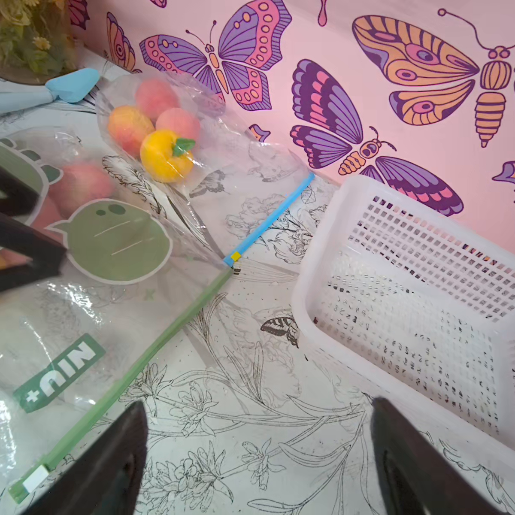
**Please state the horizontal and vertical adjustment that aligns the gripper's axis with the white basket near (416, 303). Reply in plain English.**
Move the gripper 23.7cm right and 17.3cm down.

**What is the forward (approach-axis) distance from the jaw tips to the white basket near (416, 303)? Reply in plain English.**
30.2cm forward.

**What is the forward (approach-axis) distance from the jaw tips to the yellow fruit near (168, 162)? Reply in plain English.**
35.6cm forward.

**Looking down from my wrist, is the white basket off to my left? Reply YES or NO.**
NO.

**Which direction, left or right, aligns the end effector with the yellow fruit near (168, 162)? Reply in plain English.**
Pretty sure it's left.

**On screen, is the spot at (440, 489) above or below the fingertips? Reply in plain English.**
The spot at (440, 489) appears below the fingertips in the photo.

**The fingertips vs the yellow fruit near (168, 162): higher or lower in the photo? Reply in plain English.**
The fingertips are lower in the photo.

